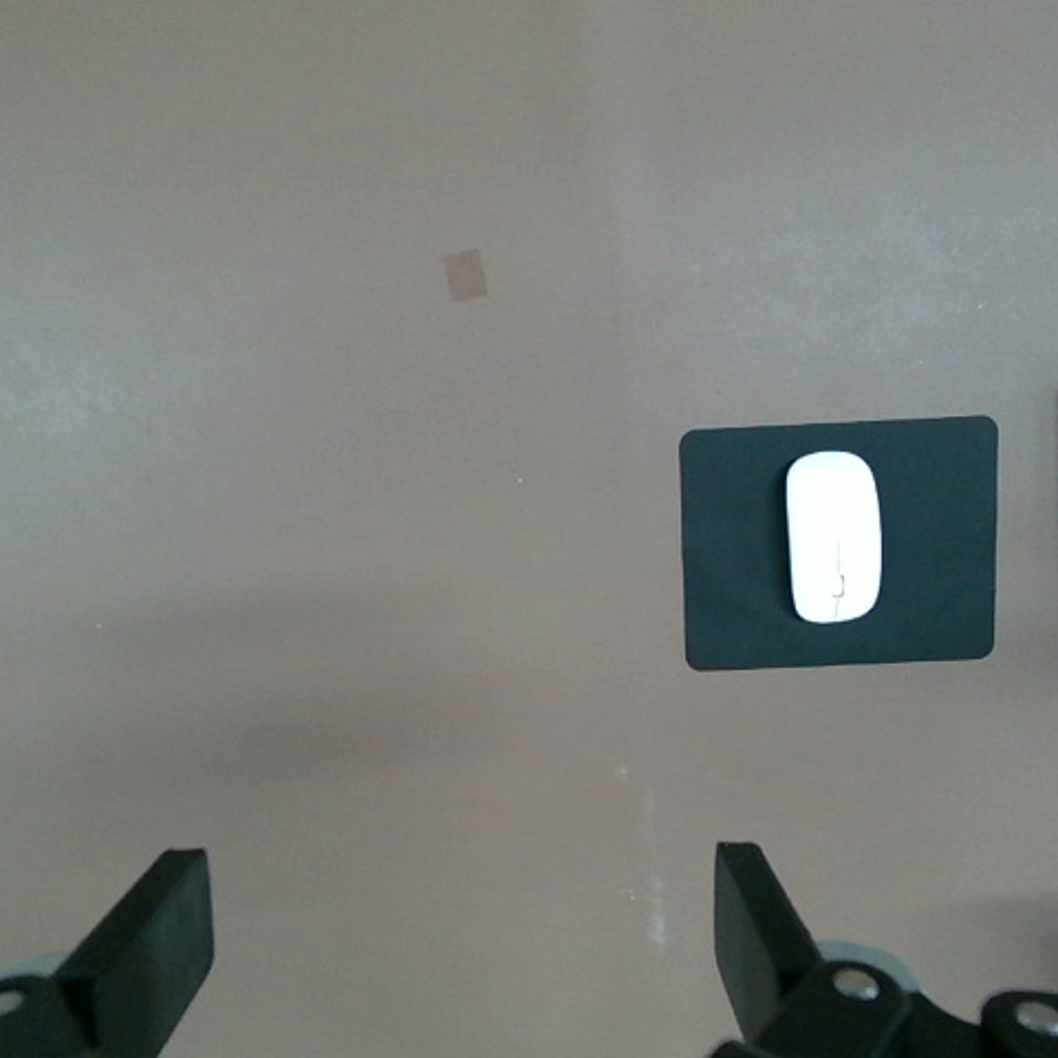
the white mouse near (836, 538) longest dimension: 11.0cm.
the white mouse near (836, 538) camera depth: 54.8cm.
the white mouse near (836, 538) est. width: 5.9cm.
